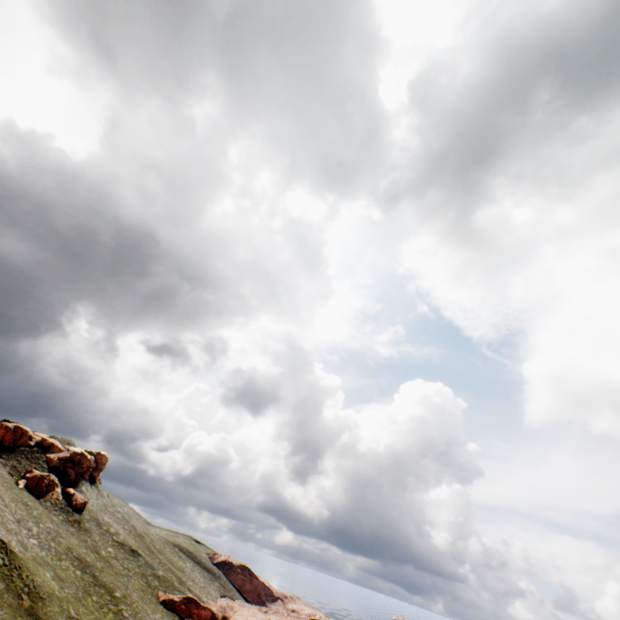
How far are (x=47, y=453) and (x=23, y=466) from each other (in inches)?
260

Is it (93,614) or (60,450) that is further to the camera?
(60,450)

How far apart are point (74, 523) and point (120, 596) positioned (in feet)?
59.3

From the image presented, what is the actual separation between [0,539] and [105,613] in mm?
18369

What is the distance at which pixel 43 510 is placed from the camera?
54406mm

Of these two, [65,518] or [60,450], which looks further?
[60,450]

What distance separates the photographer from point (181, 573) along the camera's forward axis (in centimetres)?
7638

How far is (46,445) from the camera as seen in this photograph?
6888cm

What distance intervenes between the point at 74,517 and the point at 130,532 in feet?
69.9

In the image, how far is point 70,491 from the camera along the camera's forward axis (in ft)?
206

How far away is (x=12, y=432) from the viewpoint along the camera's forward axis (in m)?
64.6

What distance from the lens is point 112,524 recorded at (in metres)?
69.4

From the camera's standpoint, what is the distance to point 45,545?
1791 inches

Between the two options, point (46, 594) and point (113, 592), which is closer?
point (46, 594)

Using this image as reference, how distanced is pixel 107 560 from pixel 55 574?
1897cm

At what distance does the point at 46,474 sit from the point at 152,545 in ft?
116

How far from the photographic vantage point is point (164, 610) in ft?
183

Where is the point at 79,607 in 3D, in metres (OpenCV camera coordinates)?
(-28.46, 36.85, 38.34)

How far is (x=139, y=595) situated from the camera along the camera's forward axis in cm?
5397

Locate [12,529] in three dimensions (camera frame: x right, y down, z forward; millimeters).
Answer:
(-38978, 28711, 40562)

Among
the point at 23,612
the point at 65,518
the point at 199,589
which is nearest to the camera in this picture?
the point at 23,612

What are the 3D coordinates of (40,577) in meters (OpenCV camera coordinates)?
(-31.06, 30.84, 35.69)

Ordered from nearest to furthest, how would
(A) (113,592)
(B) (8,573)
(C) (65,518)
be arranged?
(B) (8,573)
(A) (113,592)
(C) (65,518)
